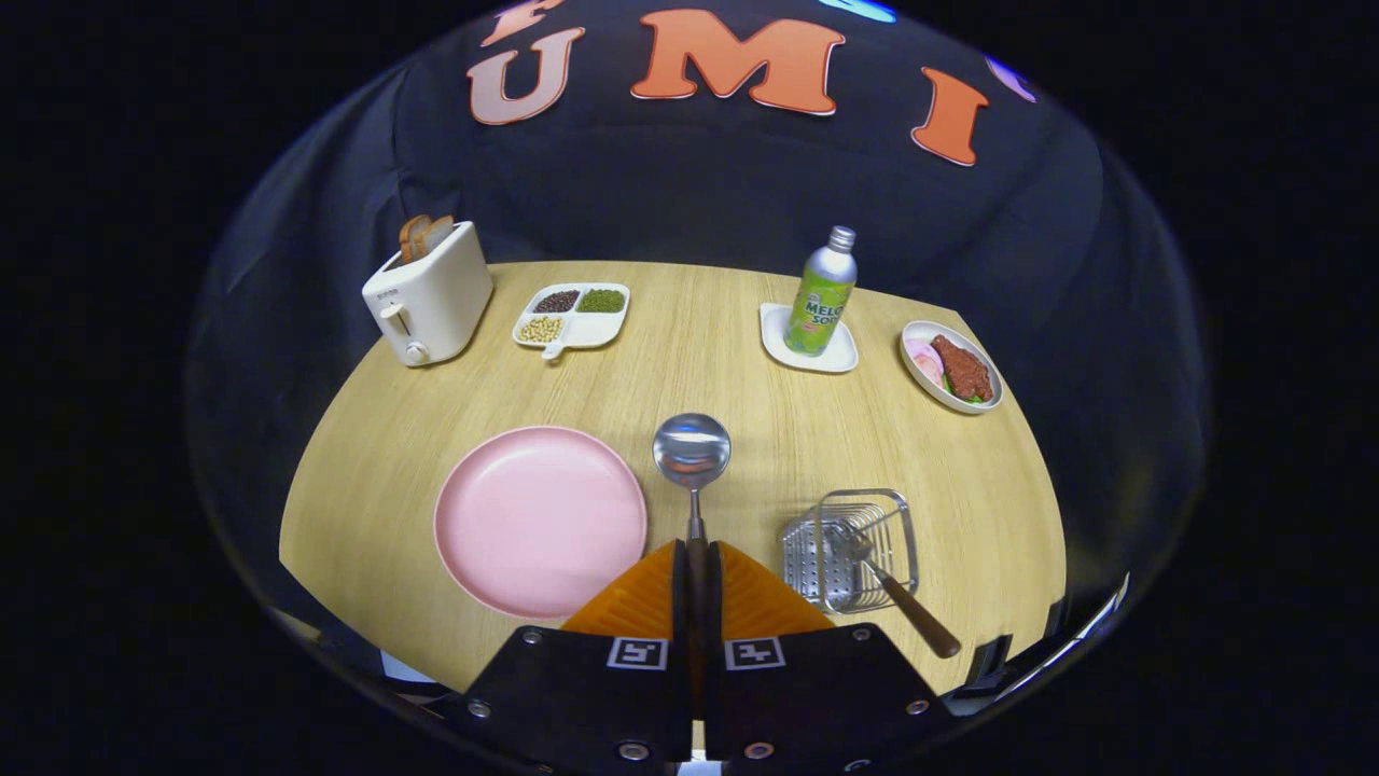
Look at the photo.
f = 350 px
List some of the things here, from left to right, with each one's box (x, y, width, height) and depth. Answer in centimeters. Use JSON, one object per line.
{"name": "white toaster", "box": [362, 221, 131, 145], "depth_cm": 33.9}
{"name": "bread slice", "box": [421, 216, 34, 41], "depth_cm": 34.8}
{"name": "pink round plate", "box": [434, 427, 212, 193], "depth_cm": 28.2}
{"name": "white divided tray", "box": [513, 282, 117, 78], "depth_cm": 45.2}
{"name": "metal wire basket", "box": [780, 488, 139, 126], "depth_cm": 25.0}
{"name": "green soda bottle", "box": [785, 226, 71, 131], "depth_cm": 35.6}
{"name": "brown meat", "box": [932, 335, 60, 67], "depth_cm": 41.4}

